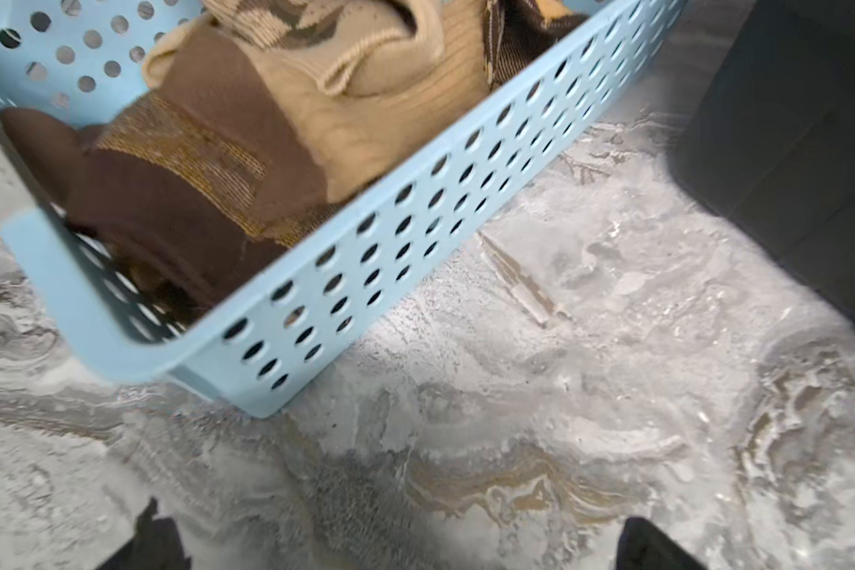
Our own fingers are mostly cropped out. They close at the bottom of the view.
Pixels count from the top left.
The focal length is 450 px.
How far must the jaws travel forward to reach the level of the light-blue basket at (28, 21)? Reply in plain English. That'd be 17.1 cm.
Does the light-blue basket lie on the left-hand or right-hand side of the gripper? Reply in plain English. Left for the light-blue basket.
